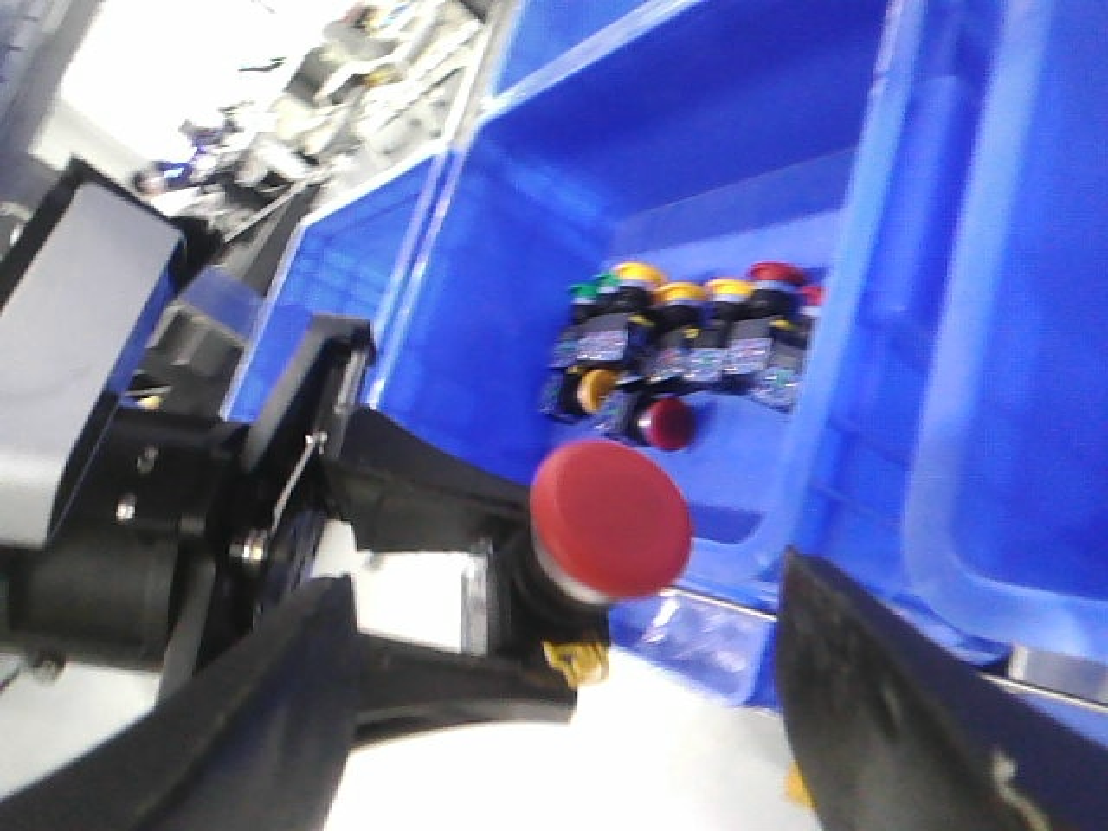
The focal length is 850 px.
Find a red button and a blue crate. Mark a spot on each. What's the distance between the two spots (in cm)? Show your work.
Red button: at (610, 515), depth ≈ 17.5 cm
Blue crate: at (1006, 532), depth ≈ 25.2 cm
Difference across the image ≈ 12.2 cm
Depth difference = 25.2 - 17.5 = 7.7 cm
Straight-line distance = sqrt(difference across the image^2 + depth difference^2) = sqrt(12.2^2 + 7.7^2) = 14.4 cm
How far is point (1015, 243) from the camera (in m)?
0.258
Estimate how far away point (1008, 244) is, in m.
0.256
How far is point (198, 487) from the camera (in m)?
0.195
